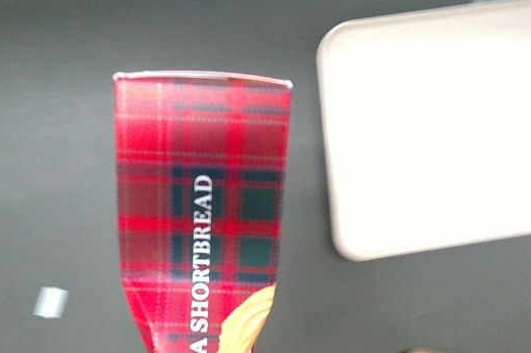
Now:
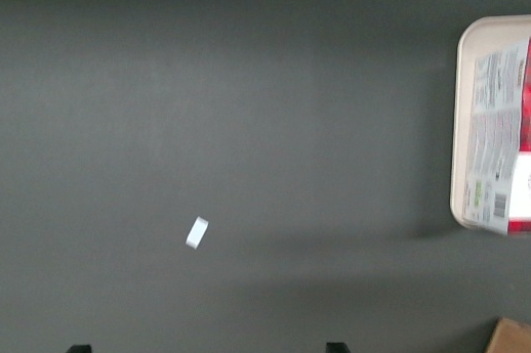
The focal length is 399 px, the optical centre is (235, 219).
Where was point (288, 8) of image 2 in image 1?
[109, 28]
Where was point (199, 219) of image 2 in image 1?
[44, 288]
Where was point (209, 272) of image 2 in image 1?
[68, 346]
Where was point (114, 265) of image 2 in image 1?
out of view
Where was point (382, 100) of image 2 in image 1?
hidden
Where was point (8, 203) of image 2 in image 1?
out of view
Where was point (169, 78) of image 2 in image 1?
out of view
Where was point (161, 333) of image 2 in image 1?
out of view
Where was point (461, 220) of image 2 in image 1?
[348, 252]
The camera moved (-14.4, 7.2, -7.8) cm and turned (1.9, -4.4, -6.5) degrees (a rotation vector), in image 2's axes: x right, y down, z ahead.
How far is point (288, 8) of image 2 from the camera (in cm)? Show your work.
Same point in image 1: (109, 28)
Lens distortion: small
With the camera's turn undone = (109, 28) rotated by (-1.9, 4.4, 6.5) degrees = (164, 37)
Disparity in x = 164 - 288 = -124 px
Pixels from centre = 164 - 235 = -71 px
Depth = (focal length * move right - pixels from centre * move ahead) / disparity = (399 * (-14.4) - (-71) * (-7.8)) / (-124) = (-5745.6 - 553.8) / (-124) = -6299.4 / (-124) = 50.8 cm
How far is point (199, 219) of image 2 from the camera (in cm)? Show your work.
Same point in image 1: (44, 288)
Lens distortion: small
With the camera's turn undone = (44, 288) rotated by (-1.9, 4.4, 6.5) degrees = (72, 279)
Disparity in x = 72 - 199 = -127 px
Pixels from centre = 72 - 235 = -163 px
Depth = (focal length * move right - pixels from centre * move ahead) / disparity = (399 * (-14.4) - (-163) * (-7.8)) / (-127) = (-5745.6 - 1271.4) / (-127) = -7017 / (-127) = 55.3 cm
